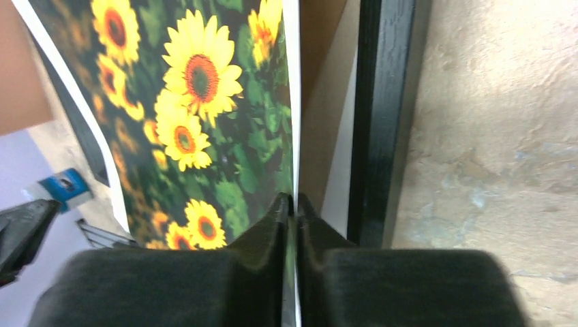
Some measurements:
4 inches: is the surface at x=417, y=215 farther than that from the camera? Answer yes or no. yes
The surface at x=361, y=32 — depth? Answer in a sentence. The surface at x=361, y=32 is at a depth of 5.1 inches.
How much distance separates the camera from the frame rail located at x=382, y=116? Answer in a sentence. The range from the camera to the frame rail located at x=382, y=116 is 5.0 inches.
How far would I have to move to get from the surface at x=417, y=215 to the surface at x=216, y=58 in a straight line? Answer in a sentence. The real-world distance between the surface at x=417, y=215 and the surface at x=216, y=58 is approximately 5.5 inches.
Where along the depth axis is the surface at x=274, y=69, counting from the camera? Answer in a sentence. The photo places the surface at x=274, y=69 at a depth of 5.6 inches.
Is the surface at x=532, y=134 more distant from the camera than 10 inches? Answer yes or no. no
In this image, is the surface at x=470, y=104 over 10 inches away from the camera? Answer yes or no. no
